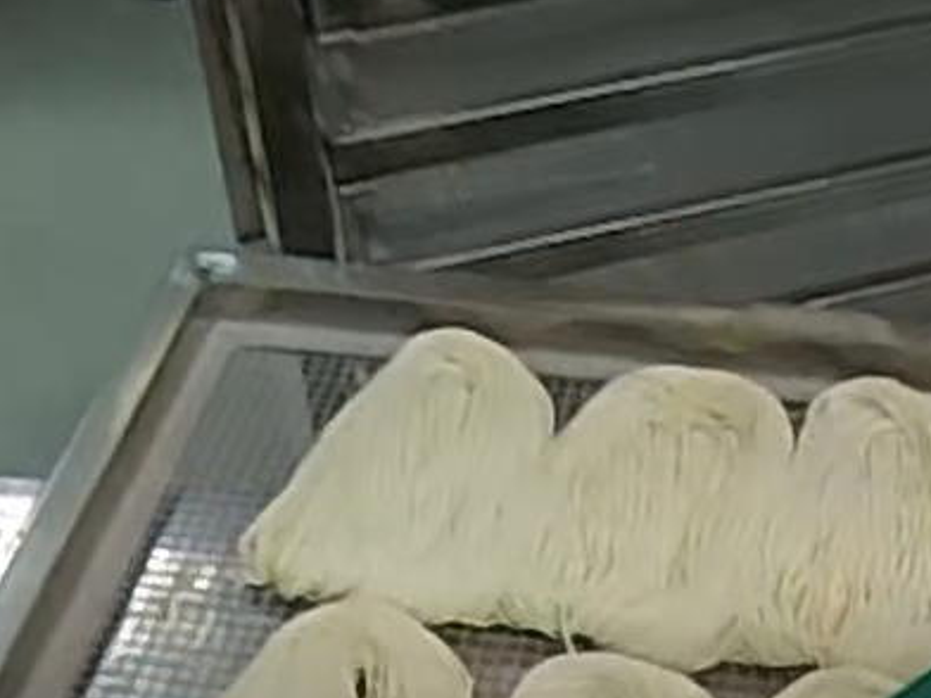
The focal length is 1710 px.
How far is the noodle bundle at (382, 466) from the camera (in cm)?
61.9
